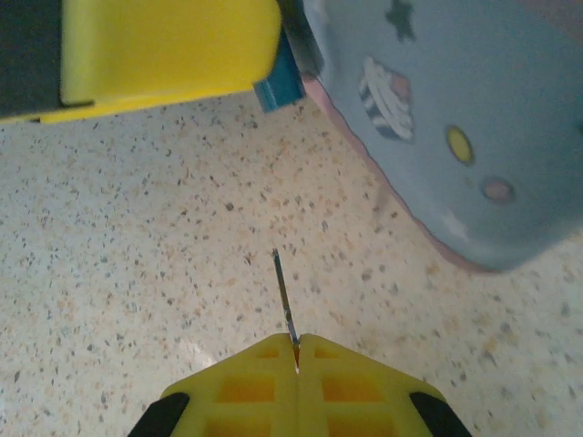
**Question:** Is the surface at [518, 403] farther from the camera than the surface at [343, 235]? True or false?
**Answer:** False

**Question:** How far would I have to move to get from the surface at [465, 318] to the surface at [337, 171] in a straight line?
**Answer:** 6.5 cm

**Question:** How far away from the viewer does the surface at [301, 277] sit?
**Answer:** 12.9 cm

**Question:** farther from camera: the surface at [337, 171] or the surface at [23, 298]?
**Answer:** The surface at [23, 298]

